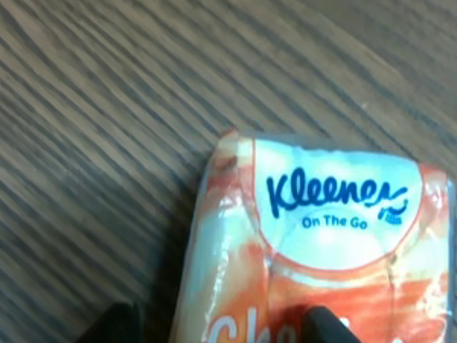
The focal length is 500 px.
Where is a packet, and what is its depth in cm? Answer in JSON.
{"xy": [325, 221], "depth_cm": 9.6}
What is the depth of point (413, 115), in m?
0.14
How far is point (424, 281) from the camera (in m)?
0.10
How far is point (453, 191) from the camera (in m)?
0.10
